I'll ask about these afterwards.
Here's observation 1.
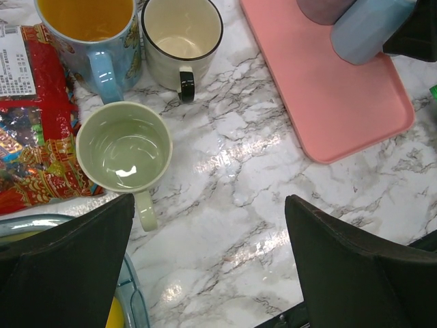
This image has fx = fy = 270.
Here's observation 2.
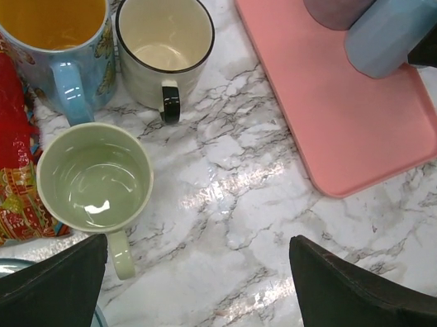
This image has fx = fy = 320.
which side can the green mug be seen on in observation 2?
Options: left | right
left
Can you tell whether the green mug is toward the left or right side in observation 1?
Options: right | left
left
